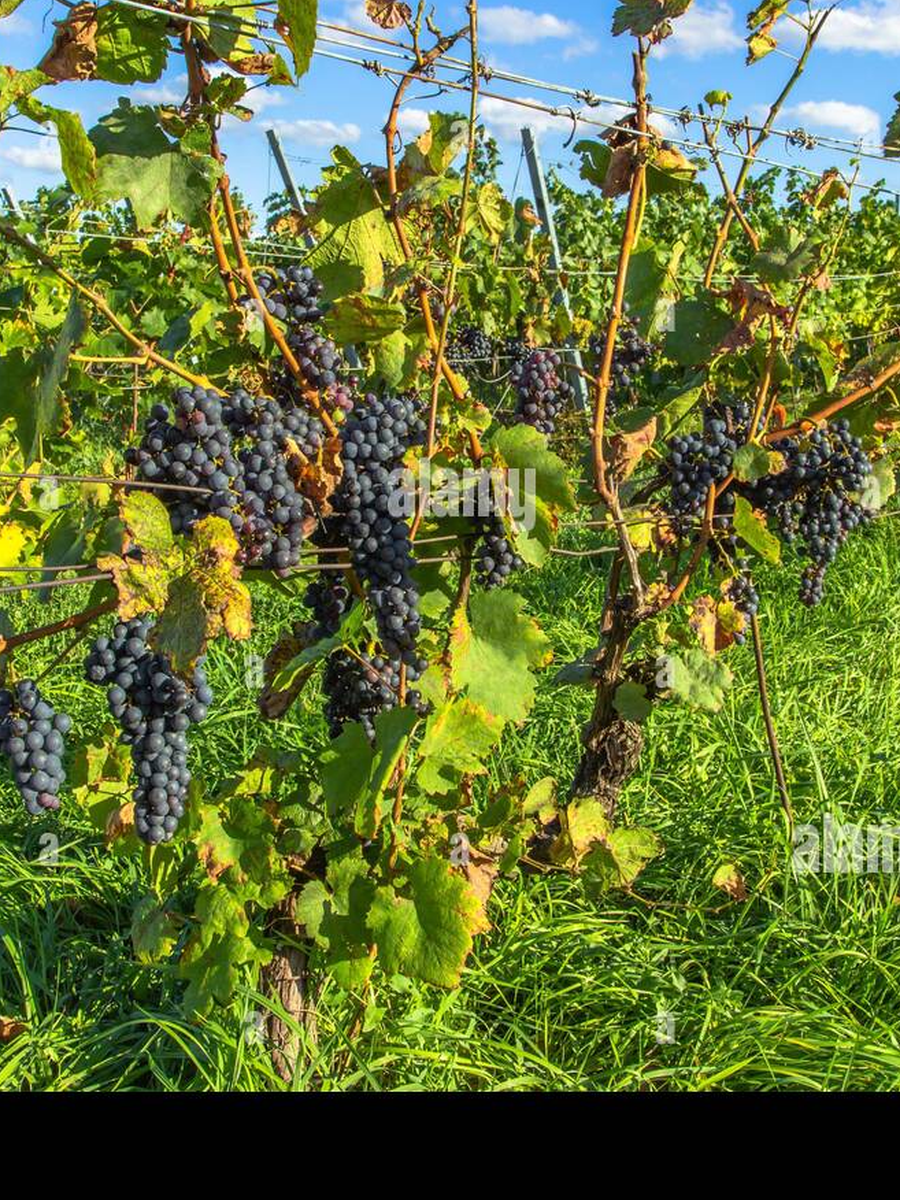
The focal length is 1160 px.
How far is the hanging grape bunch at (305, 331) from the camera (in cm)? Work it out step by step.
Endpoints: (299, 265), (332, 414)
Physical size ≈ 24.4 cm
Size in the image = sqrt((332 - 299)^2 + (414 - 265)^2) = 153 px
Depth = focal length * physical size / size in the image = 1160 * 24.4 / 153 = 185.0 cm
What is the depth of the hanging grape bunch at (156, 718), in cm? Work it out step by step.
Endpoints: (116, 623), (180, 825)
Physical size ≈ 31.6 cm
Size in the image = sqrt((180 - 116)^2 + (825 - 623)^2) = 212 px
Depth = focal length * physical size / size in the image = 1160 * 31.6 / 212 = 172.9 cm
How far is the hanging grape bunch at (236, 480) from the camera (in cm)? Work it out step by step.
Endpoints: (128, 453), (310, 511)
Physical size ≈ 26.5 cm
Size in the image = sqrt((310 - 128)^2 + (511 - 453)^2) = 191 px
Depth = focal length * physical size / size in the image = 1160 * 26.5 / 191 = 160.9 cm
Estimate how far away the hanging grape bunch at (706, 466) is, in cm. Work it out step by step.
Endpoints: (747, 406), (672, 521)
Physical size ≈ 27.8 cm
Size in the image = sqrt((747 - 672)^2 + (521 - 406)^2) = 137 px
Depth = focal length * physical size / size in the image = 1160 * 27.8 / 137 = 235.4 cm
